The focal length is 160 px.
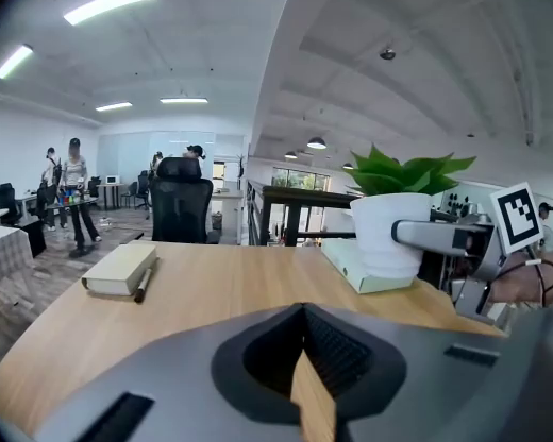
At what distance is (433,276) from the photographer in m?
0.14

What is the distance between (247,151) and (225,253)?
16.076 feet

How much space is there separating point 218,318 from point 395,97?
5021 mm

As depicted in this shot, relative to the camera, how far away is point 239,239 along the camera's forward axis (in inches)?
97.70

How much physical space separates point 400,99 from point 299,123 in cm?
335.1

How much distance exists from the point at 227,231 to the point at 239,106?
382.3 cm

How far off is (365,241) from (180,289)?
44.8cm

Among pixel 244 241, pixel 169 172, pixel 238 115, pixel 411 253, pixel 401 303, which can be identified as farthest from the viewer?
pixel 238 115

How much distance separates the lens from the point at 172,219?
46.94 inches

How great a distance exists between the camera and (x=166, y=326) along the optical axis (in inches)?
10.42

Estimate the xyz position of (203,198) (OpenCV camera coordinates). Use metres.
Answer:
(-0.592, -0.185, 1.266)

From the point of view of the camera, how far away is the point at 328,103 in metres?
3.76

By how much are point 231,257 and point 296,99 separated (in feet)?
16.03

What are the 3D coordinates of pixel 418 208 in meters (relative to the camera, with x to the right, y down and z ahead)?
(0.145, -0.014, 0.127)

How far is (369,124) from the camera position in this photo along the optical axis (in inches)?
168.80

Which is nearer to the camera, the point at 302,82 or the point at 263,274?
the point at 263,274

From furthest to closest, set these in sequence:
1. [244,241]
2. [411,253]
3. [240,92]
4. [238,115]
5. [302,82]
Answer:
[238,115]
[240,92]
[302,82]
[244,241]
[411,253]

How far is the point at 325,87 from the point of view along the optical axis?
320.5cm

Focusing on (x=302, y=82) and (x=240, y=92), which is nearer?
(x=302, y=82)

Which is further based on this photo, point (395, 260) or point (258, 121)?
point (258, 121)

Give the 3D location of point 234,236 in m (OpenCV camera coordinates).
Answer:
(-0.774, 0.281, 2.935)

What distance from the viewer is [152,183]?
110.9 cm

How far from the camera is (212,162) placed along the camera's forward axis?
4.68 m
